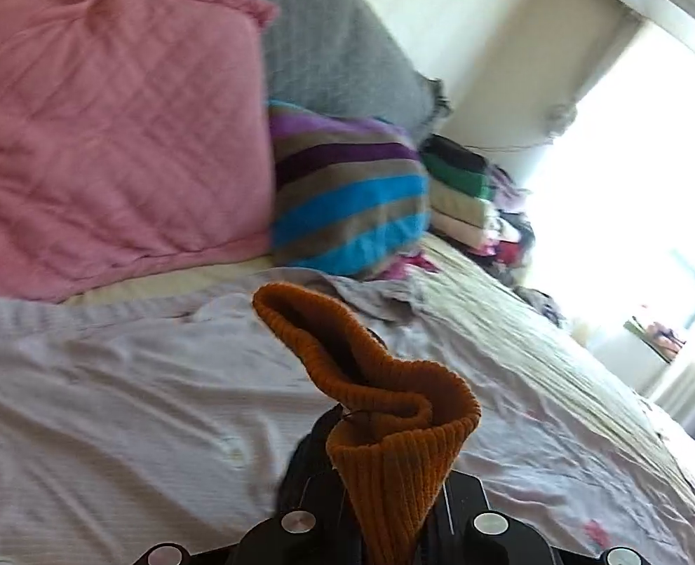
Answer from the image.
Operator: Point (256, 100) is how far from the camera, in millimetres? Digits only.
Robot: 629
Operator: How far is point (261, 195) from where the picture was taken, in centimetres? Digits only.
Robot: 67.1
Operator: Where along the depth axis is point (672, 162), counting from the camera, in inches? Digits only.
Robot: 94.6
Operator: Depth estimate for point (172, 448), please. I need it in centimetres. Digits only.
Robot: 28.7
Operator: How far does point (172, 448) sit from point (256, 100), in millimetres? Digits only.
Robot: 532
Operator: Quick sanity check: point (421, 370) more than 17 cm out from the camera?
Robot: no
